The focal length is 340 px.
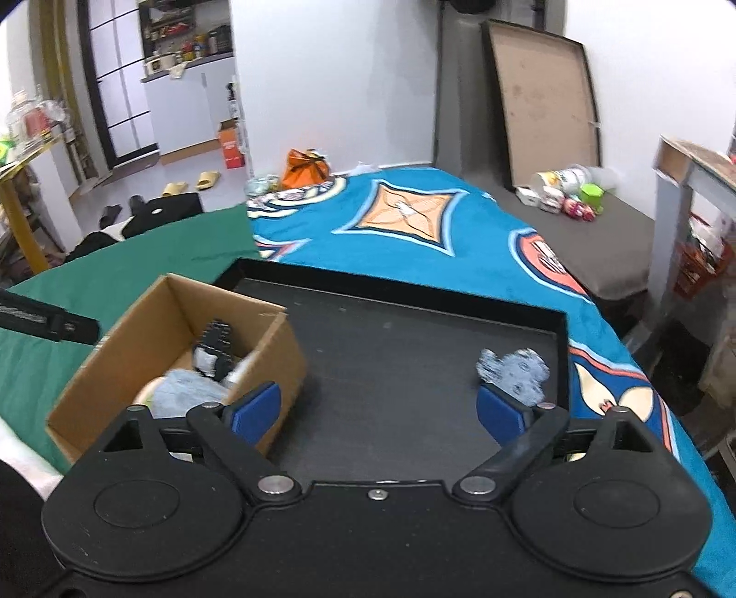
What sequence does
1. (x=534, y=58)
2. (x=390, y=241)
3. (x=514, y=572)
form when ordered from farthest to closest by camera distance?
(x=534, y=58), (x=390, y=241), (x=514, y=572)

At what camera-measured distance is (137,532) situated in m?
0.035

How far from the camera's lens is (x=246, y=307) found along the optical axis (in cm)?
25.6

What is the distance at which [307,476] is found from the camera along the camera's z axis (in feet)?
0.788

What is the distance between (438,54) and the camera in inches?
48.18

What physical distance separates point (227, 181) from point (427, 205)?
5.124ft

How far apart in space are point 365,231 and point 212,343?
0.935 ft

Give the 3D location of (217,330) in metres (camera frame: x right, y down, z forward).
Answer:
(-0.142, 0.025, 0.279)

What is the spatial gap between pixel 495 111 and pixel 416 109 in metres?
0.945

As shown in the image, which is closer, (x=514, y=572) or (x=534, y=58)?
(x=514, y=572)

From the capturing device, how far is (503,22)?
0.519 metres

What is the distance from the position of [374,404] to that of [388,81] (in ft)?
4.747

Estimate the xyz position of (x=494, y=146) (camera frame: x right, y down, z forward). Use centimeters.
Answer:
(24.6, -33.1, 64.9)

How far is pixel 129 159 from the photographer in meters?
2.280

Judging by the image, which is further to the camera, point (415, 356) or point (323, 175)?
point (323, 175)

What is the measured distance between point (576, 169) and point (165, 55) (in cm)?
264.5

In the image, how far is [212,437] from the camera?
0.231ft

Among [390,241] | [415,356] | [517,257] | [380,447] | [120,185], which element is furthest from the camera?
[120,185]

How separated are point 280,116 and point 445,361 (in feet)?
4.503

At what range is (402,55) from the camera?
120.4cm

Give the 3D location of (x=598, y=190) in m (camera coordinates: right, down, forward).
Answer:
(0.458, -0.235, 0.584)

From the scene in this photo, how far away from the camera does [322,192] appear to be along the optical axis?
58.7cm

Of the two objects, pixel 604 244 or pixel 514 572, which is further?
pixel 604 244
